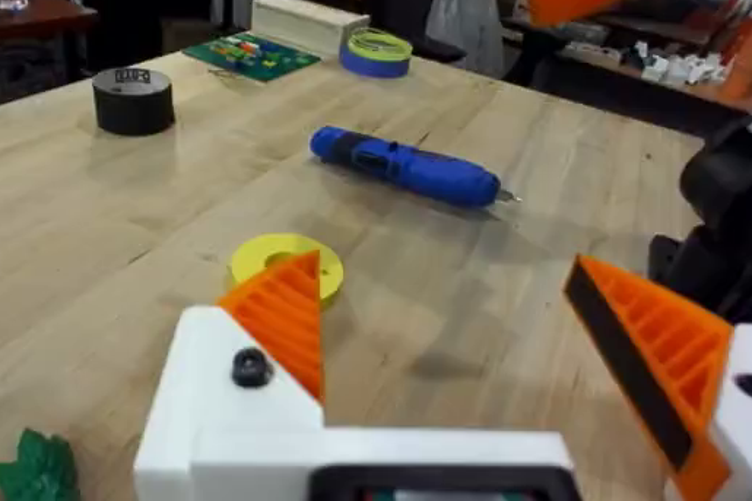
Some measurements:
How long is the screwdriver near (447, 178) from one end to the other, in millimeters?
240 millimeters
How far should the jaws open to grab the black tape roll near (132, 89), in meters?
0.080 meters
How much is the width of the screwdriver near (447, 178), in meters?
0.041 meters
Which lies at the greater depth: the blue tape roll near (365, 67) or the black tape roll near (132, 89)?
the blue tape roll
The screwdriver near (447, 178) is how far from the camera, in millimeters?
542 millimeters
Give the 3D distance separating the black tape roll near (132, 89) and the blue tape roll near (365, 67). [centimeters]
41.1 centimeters
